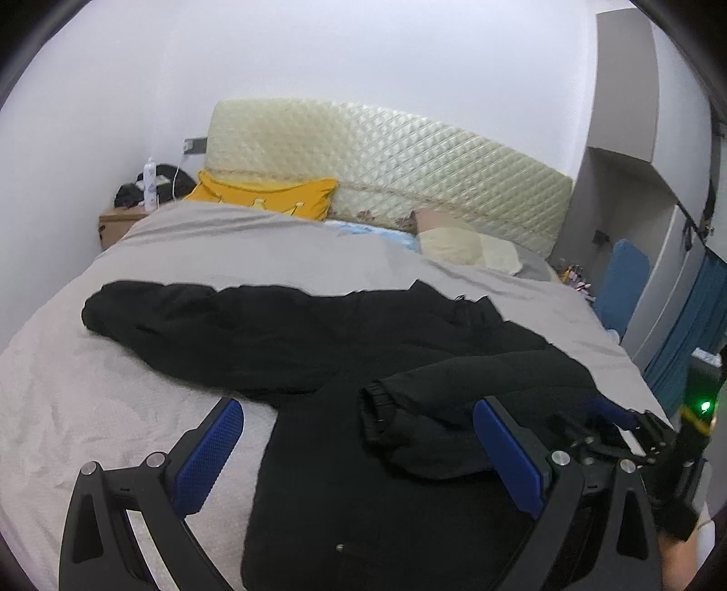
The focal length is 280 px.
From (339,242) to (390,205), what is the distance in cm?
46.2

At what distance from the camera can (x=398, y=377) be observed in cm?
30.6

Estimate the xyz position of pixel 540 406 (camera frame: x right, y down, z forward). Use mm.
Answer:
(203, 102, 258)

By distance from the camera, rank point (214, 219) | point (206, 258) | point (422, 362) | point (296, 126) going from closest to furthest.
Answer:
point (422, 362), point (206, 258), point (214, 219), point (296, 126)

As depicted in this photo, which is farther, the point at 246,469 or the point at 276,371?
the point at 276,371

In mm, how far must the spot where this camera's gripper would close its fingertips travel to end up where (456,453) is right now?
167

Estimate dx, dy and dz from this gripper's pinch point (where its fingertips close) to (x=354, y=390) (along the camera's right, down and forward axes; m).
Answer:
(-0.008, 0.055, 0.203)

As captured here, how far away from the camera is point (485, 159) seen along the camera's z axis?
0.978 metres

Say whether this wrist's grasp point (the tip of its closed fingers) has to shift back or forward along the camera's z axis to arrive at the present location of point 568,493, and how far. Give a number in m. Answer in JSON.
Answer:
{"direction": "back", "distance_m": 0.083}

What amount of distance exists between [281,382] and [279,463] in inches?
4.05

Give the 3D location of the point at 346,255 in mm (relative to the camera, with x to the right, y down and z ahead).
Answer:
(-39, -158, 724)

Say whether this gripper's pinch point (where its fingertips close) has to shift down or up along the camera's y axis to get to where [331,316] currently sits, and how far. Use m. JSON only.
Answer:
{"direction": "up", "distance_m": 0.035}

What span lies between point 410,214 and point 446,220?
16.9 cm

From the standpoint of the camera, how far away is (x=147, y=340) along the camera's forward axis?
1.036 ft

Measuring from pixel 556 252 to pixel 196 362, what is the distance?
1.575 m

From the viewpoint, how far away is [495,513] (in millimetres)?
211

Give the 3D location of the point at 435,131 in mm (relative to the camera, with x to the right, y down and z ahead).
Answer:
(303, -757, 943)

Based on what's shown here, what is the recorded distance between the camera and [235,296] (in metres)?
0.377

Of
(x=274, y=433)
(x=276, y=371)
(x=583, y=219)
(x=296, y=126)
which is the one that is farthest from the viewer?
(x=583, y=219)

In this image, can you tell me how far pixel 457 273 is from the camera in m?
0.782

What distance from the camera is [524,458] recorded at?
0.068m

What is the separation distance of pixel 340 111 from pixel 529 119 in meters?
0.890

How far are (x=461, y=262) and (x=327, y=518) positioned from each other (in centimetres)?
85.3

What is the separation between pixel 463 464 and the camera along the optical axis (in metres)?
0.224

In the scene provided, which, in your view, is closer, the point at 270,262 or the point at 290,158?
the point at 270,262

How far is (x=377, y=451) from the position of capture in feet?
0.888

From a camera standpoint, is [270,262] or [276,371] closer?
[276,371]
